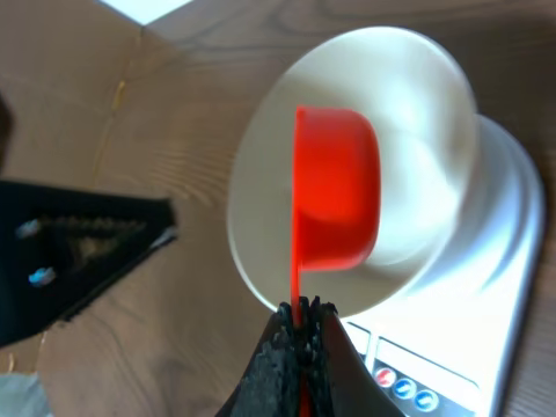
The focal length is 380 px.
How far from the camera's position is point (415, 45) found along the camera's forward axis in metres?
0.18

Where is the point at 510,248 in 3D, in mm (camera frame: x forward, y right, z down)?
(195, 124, 21)

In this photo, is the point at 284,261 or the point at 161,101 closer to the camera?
the point at 284,261

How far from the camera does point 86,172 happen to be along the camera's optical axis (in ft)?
2.78

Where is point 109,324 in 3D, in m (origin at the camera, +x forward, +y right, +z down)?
(0.612, -0.270, 0.187)

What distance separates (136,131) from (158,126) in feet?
0.33

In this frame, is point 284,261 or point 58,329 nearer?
point 284,261

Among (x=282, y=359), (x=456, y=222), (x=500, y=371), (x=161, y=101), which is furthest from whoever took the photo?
(x=161, y=101)

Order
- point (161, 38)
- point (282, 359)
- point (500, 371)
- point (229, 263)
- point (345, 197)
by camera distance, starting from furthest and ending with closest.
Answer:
point (161, 38) > point (229, 263) > point (500, 371) > point (345, 197) > point (282, 359)

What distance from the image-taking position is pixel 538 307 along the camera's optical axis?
20.4 centimetres

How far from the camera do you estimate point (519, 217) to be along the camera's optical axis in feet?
0.64

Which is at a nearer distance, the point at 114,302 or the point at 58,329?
the point at 114,302

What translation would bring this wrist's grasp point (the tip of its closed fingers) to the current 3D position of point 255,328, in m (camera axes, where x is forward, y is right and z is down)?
(0.269, -0.025, 0.081)

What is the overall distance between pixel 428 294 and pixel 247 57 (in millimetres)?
399

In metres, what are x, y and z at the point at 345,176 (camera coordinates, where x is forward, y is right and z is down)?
(0.099, 0.018, -0.008)

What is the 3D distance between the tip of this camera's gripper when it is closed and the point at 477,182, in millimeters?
110

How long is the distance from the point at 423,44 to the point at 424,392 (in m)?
0.19

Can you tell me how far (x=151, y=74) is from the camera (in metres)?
0.74

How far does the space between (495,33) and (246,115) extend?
0.28m

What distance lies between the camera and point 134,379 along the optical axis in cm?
51.2

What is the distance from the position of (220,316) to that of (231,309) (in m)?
0.02

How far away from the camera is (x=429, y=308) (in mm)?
217

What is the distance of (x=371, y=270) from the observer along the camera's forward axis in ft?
0.78

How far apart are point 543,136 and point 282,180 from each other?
0.17 meters

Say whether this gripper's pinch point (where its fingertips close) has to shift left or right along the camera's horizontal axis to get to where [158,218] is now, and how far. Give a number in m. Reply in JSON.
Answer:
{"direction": "left", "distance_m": 0.062}

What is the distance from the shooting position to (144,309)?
53.9 cm

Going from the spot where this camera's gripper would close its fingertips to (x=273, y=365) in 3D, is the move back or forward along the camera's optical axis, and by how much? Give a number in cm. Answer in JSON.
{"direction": "back", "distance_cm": 2.4}
